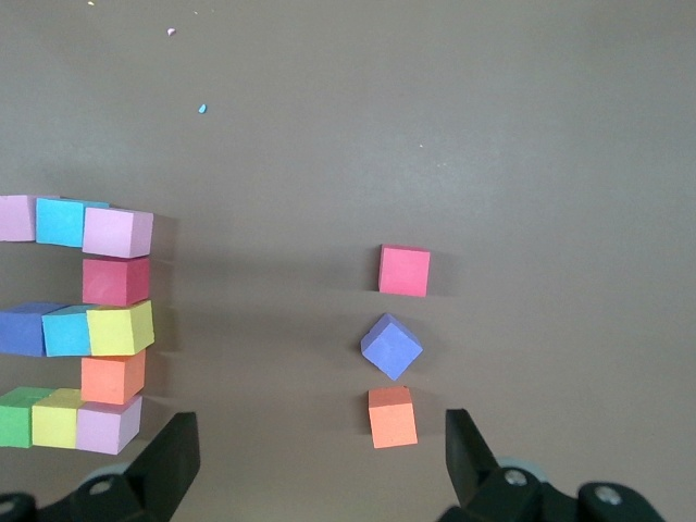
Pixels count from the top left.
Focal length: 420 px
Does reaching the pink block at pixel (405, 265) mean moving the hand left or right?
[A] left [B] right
B
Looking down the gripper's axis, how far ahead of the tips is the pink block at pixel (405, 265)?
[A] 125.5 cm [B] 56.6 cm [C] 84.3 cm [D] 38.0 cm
D
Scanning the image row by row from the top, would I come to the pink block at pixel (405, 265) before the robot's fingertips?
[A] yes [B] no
A
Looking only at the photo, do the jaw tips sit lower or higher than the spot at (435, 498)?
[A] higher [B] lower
A
